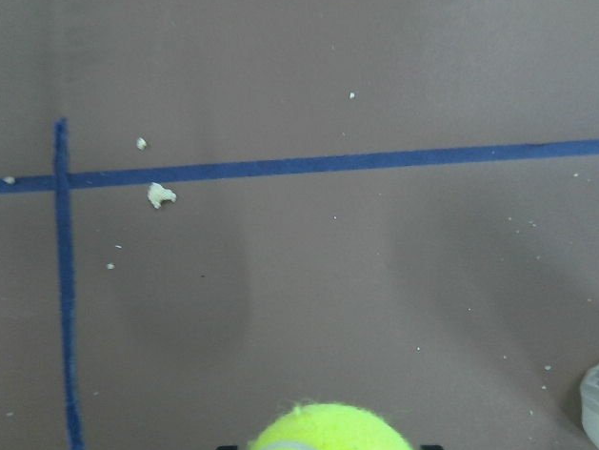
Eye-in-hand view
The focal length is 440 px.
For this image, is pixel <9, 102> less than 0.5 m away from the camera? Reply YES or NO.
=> YES
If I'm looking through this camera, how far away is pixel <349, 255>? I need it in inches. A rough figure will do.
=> It's 11 in away.
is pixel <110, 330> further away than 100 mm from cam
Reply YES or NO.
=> YES
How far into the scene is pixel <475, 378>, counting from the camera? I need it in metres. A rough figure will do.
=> The depth is 0.28 m.
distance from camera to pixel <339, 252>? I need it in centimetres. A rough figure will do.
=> Depth: 28 cm.
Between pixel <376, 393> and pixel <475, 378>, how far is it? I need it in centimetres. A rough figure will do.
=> Somewhere around 6 cm.
